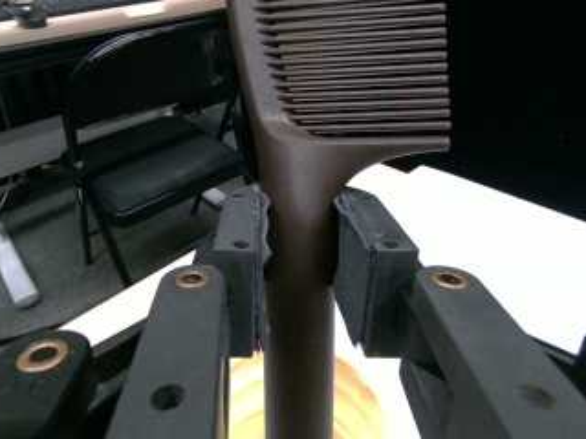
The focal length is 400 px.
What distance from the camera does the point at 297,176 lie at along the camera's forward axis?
98 mm

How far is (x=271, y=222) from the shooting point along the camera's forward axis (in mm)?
102

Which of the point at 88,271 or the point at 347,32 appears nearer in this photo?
the point at 347,32

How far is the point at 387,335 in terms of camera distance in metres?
0.08

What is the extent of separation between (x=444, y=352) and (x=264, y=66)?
0.08 metres

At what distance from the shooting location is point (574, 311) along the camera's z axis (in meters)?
0.34

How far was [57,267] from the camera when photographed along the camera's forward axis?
132.2 cm

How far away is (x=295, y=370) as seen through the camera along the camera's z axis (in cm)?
10.5

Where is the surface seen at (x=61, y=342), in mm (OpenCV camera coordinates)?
(-36, 19, 60)

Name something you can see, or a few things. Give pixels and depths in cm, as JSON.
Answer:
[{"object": "dark brown comb", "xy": [314, 165], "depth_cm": 9.8}]

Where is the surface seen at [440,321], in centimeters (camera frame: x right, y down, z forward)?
(2.4, 1.6, 6.6)

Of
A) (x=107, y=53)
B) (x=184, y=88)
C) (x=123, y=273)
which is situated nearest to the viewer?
(x=107, y=53)

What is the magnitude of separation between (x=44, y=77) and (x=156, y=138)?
80.2cm

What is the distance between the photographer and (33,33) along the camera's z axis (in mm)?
817

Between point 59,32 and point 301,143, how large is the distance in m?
0.97

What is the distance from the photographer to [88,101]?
715mm

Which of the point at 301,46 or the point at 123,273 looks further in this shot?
the point at 123,273

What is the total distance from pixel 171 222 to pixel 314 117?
4.881 ft
